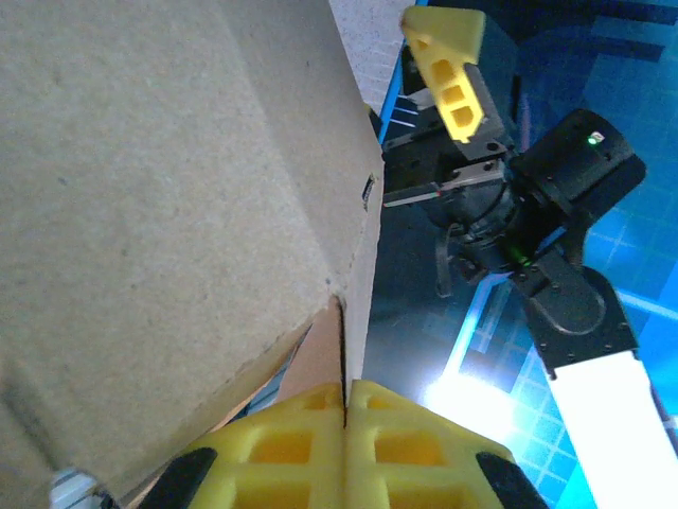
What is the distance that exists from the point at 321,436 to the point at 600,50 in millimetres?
630

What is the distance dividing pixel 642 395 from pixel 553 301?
0.079 m

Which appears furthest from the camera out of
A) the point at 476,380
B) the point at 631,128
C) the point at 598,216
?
the point at 476,380

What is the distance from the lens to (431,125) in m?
0.262

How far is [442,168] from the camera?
0.813 feet

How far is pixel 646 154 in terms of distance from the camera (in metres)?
0.508

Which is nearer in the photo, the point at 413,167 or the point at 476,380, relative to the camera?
the point at 413,167

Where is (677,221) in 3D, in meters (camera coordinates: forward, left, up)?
(0.500, -0.415, 0.040)

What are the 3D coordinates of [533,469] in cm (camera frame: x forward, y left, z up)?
(57.1, -27.2, -30.1)

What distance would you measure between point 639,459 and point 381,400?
272 mm

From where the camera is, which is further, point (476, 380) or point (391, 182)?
point (476, 380)

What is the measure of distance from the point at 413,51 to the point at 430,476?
17.9cm

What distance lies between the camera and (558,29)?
1.757 ft

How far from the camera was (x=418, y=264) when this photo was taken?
62.8cm

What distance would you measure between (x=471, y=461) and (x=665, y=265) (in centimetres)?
58.7

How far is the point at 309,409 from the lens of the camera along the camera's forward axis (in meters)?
0.081

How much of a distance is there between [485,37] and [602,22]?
1.529 ft

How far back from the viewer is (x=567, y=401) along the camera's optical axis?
27.3 centimetres

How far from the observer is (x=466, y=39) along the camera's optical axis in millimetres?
180

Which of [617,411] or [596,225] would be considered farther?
[596,225]

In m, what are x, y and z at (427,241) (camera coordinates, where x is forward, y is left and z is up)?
(0.620, -0.133, 0.019)

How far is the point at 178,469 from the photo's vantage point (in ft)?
0.209

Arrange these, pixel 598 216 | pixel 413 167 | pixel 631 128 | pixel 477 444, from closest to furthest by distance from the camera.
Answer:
pixel 477 444, pixel 413 167, pixel 598 216, pixel 631 128
